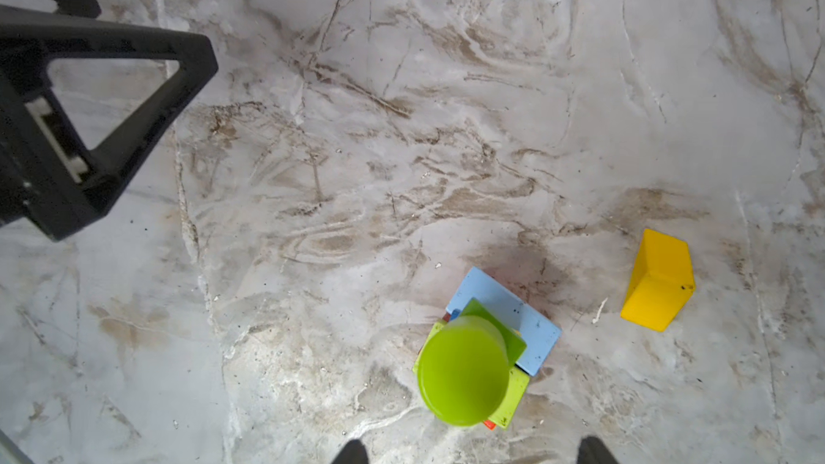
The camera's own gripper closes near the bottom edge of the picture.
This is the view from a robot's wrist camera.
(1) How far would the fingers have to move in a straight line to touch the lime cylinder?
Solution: ~3.6 centimeters.
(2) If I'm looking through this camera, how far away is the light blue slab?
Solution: ~22.8 centimeters.
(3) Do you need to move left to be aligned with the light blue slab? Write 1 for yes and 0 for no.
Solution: 0
